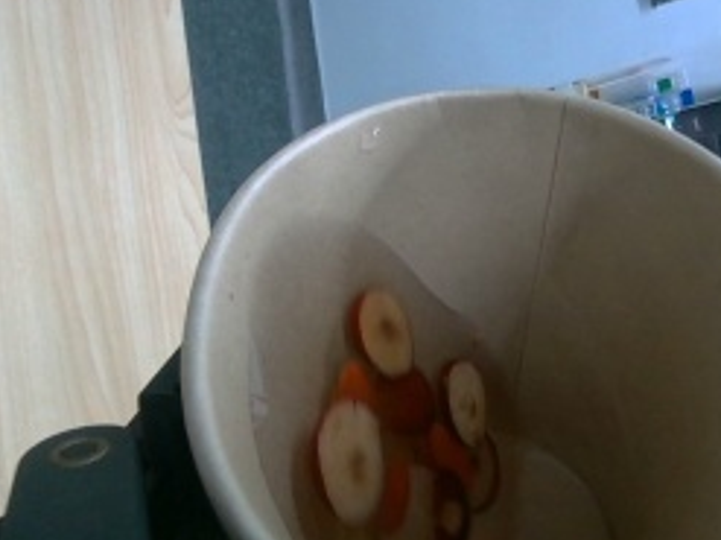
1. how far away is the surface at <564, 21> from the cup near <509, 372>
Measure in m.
about 1.407 metres
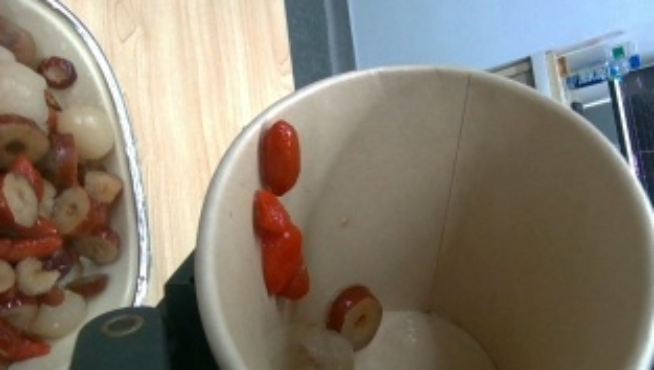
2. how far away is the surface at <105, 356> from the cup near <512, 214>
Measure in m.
about 0.087 metres
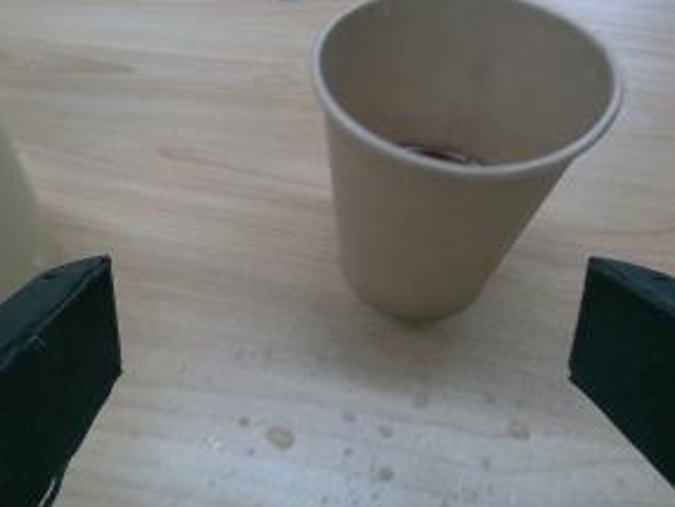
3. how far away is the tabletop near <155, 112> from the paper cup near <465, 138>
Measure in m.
about 0.142 metres
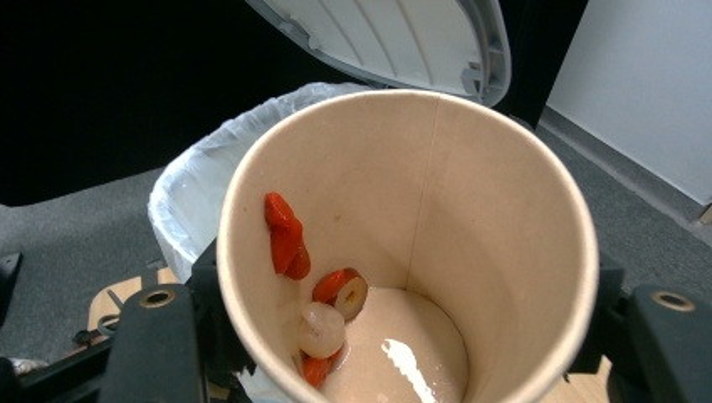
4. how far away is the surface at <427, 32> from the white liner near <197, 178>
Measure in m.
about 0.187 metres
